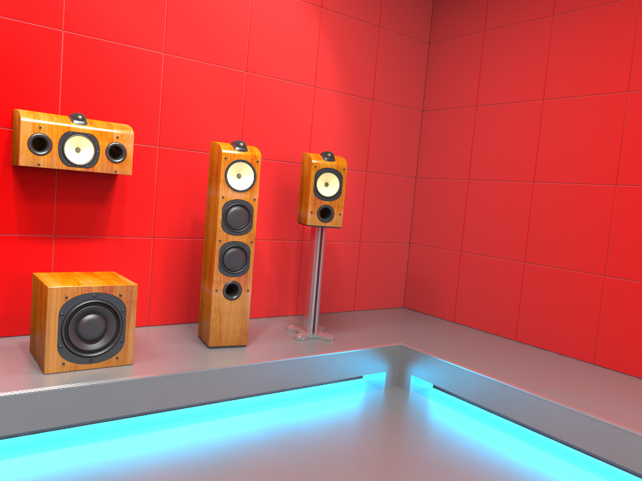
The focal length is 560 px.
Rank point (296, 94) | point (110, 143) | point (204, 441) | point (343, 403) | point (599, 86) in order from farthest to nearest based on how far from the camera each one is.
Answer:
1. point (296, 94)
2. point (599, 86)
3. point (343, 403)
4. point (110, 143)
5. point (204, 441)

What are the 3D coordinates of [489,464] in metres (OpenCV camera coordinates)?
(0.71, 0.94, 2.33)

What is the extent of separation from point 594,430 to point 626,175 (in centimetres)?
142

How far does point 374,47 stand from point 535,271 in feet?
6.03

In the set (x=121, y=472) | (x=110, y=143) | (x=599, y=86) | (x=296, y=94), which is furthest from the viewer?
(x=296, y=94)

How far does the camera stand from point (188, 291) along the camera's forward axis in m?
3.23

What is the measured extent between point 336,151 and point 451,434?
6.41 feet

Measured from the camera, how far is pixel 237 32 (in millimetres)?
3221

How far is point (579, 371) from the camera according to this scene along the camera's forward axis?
2949mm

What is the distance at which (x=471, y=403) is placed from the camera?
304 cm

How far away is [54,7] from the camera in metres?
2.65

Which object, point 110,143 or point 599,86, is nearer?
point 110,143

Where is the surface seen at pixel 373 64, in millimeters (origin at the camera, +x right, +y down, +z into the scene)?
(362, -1220, 3842)

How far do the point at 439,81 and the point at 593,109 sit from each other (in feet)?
4.00

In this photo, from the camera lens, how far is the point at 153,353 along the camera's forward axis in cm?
264

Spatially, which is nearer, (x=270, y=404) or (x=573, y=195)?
(x=270, y=404)

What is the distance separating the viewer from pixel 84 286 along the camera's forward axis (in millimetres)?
2296

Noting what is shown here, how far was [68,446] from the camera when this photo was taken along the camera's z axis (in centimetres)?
218

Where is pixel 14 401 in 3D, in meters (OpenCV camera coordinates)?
(-1.12, 0.59, 2.03)

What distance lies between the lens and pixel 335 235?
382 cm

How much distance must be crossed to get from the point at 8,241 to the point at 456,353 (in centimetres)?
237

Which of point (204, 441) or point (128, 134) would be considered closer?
point (204, 441)

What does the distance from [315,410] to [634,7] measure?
2695 millimetres
